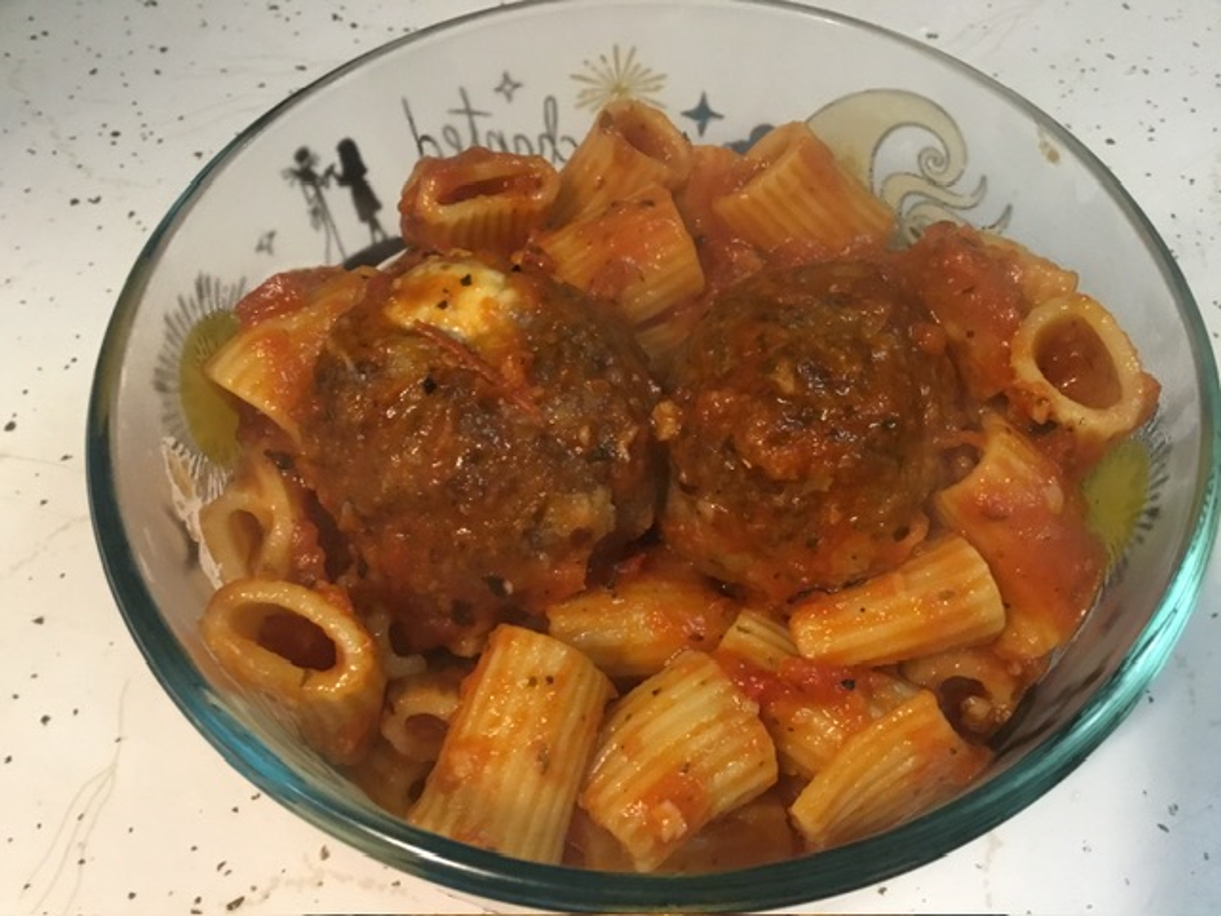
[INFO] depth of the rigatoni tube seen at x=516, y=747: 247 mm
[INFO] true distance the rigatoni tube seen at x=516, y=747 to the meatball seen at x=479, y=443: 42 mm
[INFO] camera range to the meatball seen at x=479, y=443: 249 mm
[INFO] width of the rigatoni tube seen at x=516, y=747 in scene: 19 mm
